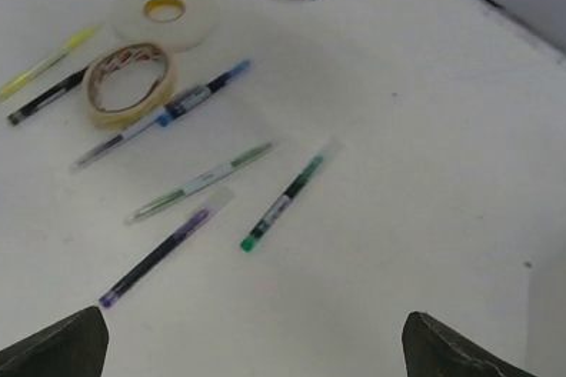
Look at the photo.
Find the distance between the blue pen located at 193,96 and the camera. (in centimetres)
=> I'd estimate 52.5 centimetres.
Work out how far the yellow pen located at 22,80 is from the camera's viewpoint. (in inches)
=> Its depth is about 20.9 inches.
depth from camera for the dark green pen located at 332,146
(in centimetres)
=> The camera is 51.1 centimetres from the dark green pen located at 332,146.
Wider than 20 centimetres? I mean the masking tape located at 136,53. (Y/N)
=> N
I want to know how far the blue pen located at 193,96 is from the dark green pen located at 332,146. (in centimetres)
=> Looks like 13.9 centimetres.
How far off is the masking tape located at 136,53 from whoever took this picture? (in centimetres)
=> It's about 54.8 centimetres away.
